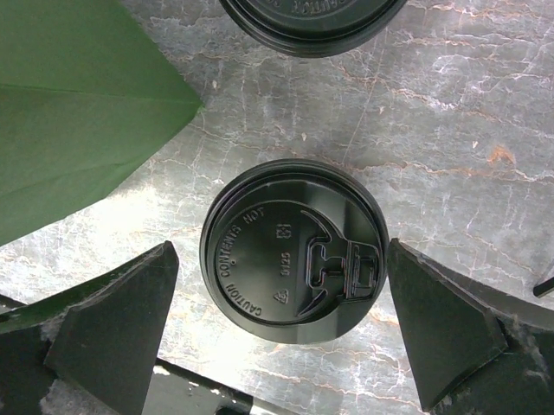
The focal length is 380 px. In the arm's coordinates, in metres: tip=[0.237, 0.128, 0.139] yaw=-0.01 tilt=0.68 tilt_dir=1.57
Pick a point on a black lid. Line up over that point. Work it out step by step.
Black lid: at (295, 238)
Where the gripper would land: (281, 239)
Error right in the image ≈ 0.006 m
Error up in the image ≈ 0.001 m
Image right, in the arm's axes = (cos(yaw), sin(yaw)) = (cos(-0.01), sin(-0.01)) = (1.000, -0.010)
Image up, in the arm's axes = (-sin(yaw), cos(yaw)) = (0.010, 1.000)
Move = error right · image right + error up · image up = 0.006 · (1.000, -0.010) + 0.001 · (0.010, 1.000) = (0.006, 0.001) m
Goal = tip + move = (0.237, 0.128) + (0.006, 0.001) = (0.243, 0.129) m
Length of the move = √(0.006² + 0.001²) = 0.006 m
Lined up to begin with (within 0.02 m)? 0.006 < 0.02, so yes
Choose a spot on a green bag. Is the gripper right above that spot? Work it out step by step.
Green bag: at (58, 99)
Where the gripper would land: (281, 239)
Error right in the image ≈ -0.064 m
Error up in the image ≈ 0.056 m
Image right, in the arm's axes = (cos(yaw), sin(yaw)) = (cos(-0.01), sin(-0.01)) = (1.000, -0.010)
Image up, in the arm's axes = (-sin(yaw), cos(yaw)) = (0.010, 1.000)
Move = error right · image right + error up · image up = -0.064 · (1.000, -0.010) + 0.056 · (0.010, 1.000) = (-0.063, 0.057) m
Goal = tip + move = (0.237, 0.128) + (-0.063, 0.057) = (0.174, 0.185) m
Length of the move = √((-0.063)² + 0.057²) = 0.085 m
Lined up (within 0.02 m)? 0.085 ≥ 0.02, so no
